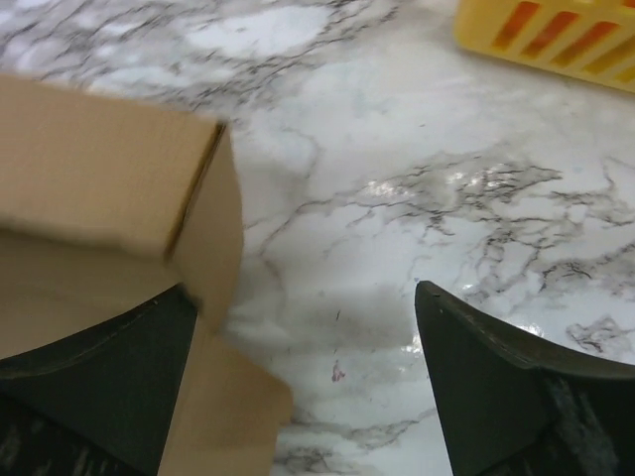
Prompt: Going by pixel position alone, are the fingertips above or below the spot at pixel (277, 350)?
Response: Above

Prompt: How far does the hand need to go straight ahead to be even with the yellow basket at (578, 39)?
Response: 8.0 cm

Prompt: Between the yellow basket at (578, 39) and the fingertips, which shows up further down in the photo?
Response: The fingertips

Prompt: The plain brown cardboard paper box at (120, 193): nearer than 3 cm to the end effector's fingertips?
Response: Nope

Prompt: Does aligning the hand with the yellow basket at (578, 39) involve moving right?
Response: Yep

